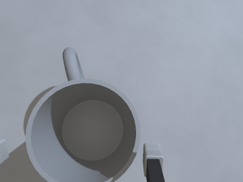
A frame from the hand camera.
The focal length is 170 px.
> tool tip to the mug at pixel column 82, row 131, distance please
[mm]
78 millimeters
